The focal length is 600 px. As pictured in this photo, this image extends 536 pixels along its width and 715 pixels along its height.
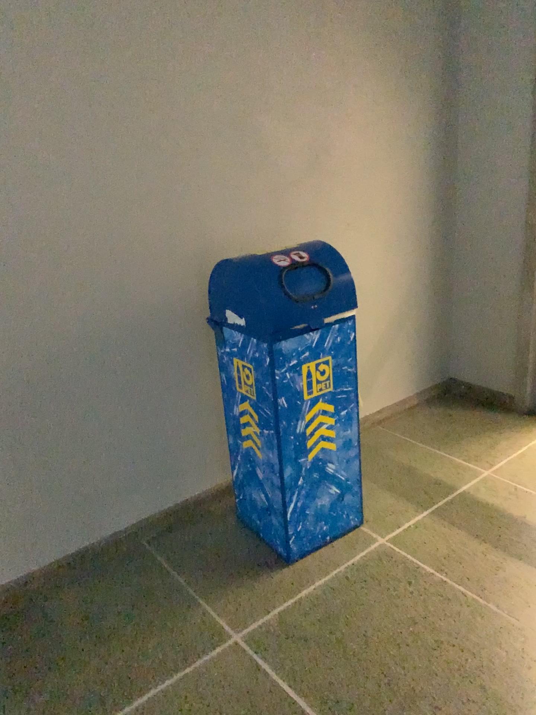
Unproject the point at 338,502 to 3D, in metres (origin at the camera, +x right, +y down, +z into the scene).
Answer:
(0.26, 0.56, 2.18)

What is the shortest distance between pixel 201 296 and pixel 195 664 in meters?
1.26

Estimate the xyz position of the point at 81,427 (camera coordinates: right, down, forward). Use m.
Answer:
(-0.66, 0.28, 2.12)

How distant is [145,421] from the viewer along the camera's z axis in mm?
2277

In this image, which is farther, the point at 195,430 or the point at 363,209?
the point at 363,209

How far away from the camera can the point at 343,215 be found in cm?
267

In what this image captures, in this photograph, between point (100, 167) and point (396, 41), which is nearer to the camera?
point (100, 167)

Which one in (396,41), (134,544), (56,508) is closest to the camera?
(56,508)

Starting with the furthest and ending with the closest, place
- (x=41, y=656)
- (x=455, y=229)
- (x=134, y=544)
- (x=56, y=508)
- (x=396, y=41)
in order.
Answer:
(x=455, y=229) → (x=396, y=41) → (x=134, y=544) → (x=56, y=508) → (x=41, y=656)

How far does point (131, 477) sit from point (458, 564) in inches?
48.6

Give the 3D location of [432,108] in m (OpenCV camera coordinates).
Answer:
(0.80, -1.16, 2.88)

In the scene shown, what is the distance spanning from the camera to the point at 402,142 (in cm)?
279

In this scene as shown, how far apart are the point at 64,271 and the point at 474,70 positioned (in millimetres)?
2134

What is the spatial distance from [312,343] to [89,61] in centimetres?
113

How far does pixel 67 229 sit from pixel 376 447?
1.73 m

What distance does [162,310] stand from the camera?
2.21 meters

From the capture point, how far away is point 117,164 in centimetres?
198

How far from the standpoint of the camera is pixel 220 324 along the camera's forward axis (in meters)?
2.05

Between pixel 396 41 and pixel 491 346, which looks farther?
pixel 491 346

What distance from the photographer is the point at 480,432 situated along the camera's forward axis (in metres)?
2.94

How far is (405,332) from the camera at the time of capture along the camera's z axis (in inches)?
122

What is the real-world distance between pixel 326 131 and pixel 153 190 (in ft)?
2.78

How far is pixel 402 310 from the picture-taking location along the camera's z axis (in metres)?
3.06
